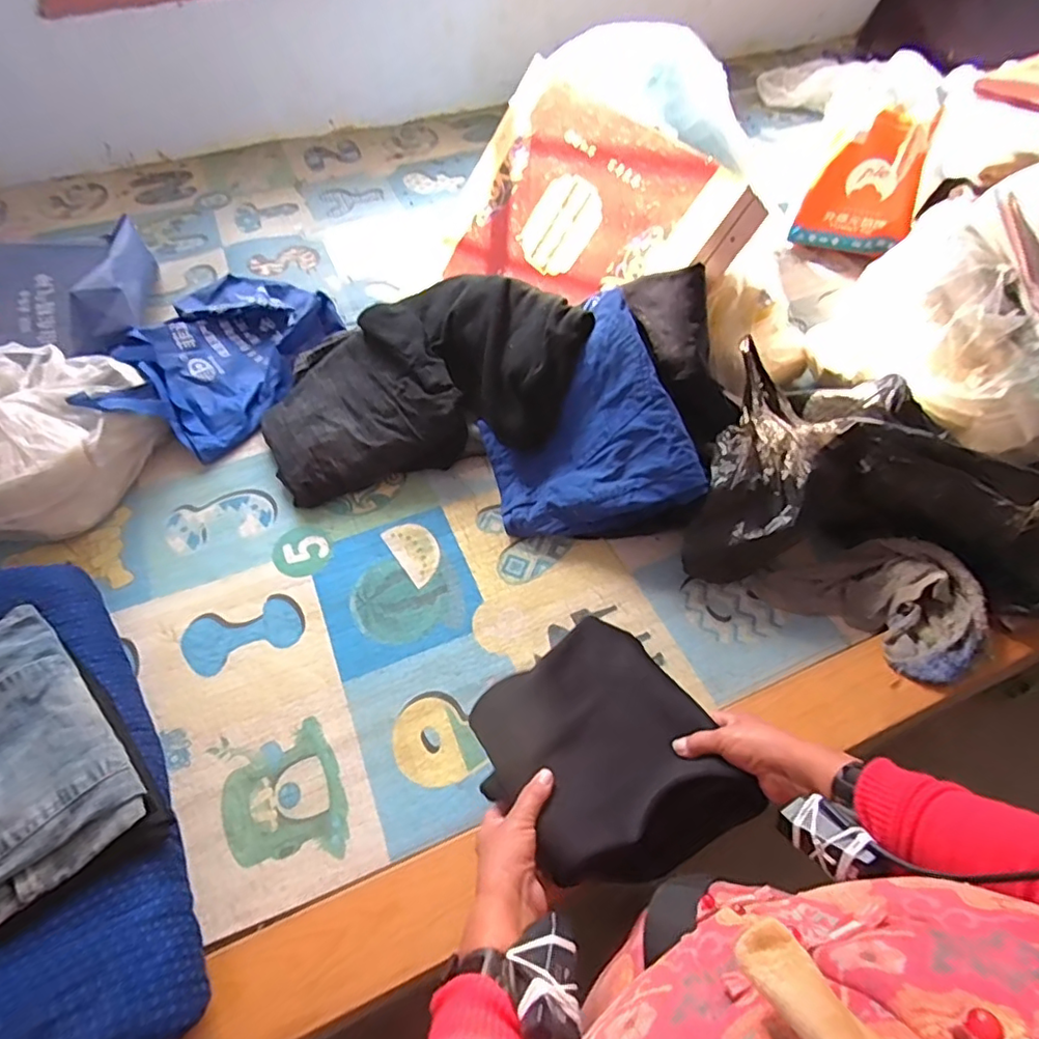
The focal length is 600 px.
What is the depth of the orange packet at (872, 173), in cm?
112.9
